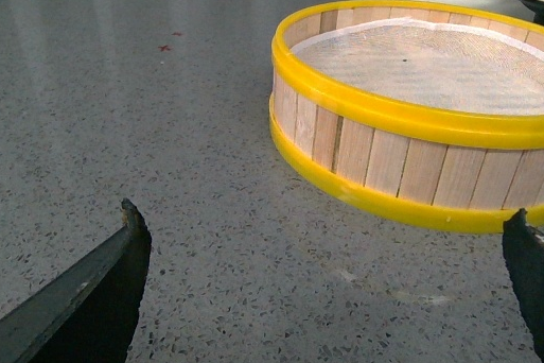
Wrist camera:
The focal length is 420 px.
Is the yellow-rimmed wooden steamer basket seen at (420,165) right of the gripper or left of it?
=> In this image, the yellow-rimmed wooden steamer basket sits on the gripper's right.
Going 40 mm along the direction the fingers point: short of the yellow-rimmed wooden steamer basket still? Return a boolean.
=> True
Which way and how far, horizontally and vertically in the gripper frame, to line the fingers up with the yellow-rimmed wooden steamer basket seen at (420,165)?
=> To center the yellow-rimmed wooden steamer basket seen at (420,165) on the tool axis, the gripper moves 56 mm to the right and 41 mm down.
